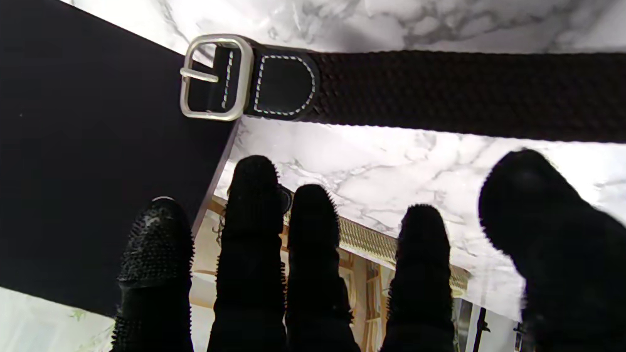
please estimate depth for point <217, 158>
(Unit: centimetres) Estimated at 19.6 centimetres.
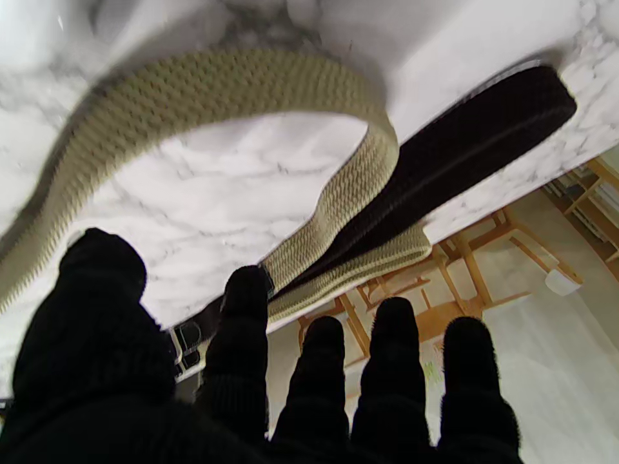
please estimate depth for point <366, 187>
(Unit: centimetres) Estimated at 22.9 centimetres.
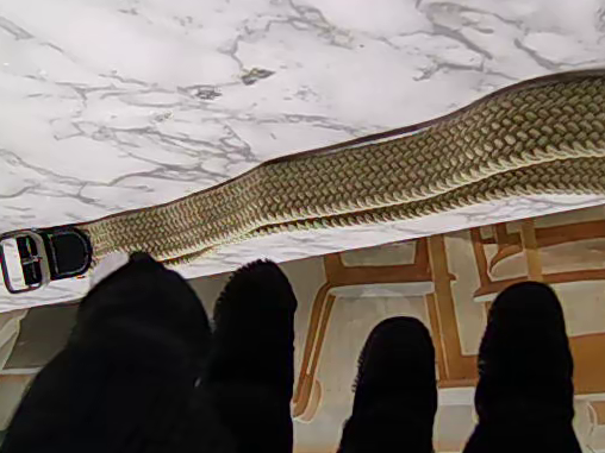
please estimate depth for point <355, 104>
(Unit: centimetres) Estimated at 27.1 centimetres.
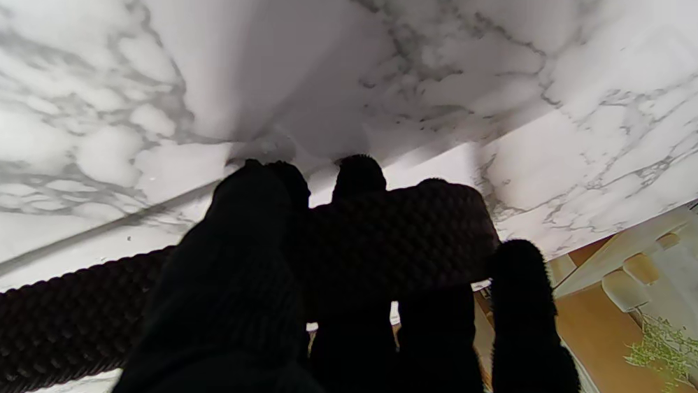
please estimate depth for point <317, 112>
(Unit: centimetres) Estimated at 10.9 centimetres.
